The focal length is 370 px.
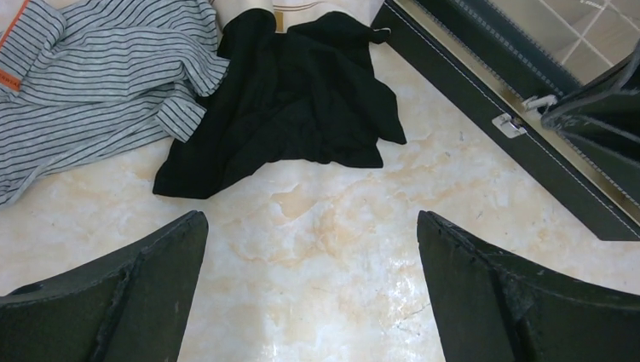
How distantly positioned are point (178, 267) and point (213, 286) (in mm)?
216

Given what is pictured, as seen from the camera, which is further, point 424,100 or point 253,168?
point 424,100

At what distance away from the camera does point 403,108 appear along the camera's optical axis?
14.96 inches

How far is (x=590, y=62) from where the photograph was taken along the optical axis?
37.1 cm

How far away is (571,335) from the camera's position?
6.2cm

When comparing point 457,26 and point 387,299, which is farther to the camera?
point 387,299

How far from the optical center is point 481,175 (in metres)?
0.385

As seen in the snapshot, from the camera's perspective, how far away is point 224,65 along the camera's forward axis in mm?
316

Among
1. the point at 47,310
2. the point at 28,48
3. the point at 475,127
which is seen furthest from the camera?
the point at 475,127

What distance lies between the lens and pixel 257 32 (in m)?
0.312

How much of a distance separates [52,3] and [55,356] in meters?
0.389

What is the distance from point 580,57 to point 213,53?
0.361 m

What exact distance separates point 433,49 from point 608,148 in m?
0.164

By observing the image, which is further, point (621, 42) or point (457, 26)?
point (621, 42)

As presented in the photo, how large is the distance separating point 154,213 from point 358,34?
0.248m

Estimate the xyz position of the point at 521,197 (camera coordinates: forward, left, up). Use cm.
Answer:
(38.9, -21.0, -1.7)

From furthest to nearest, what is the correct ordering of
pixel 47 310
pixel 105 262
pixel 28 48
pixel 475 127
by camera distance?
1. pixel 475 127
2. pixel 28 48
3. pixel 105 262
4. pixel 47 310

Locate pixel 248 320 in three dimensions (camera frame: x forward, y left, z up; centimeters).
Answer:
(32.2, 6.3, -12.2)

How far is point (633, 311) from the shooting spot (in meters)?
0.052

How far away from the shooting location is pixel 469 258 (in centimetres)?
10.1

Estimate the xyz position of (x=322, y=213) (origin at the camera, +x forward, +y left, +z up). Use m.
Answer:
(0.348, -0.002, -0.030)

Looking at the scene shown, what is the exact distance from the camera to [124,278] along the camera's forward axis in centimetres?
8.5

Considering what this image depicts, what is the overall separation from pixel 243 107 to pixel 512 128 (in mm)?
255
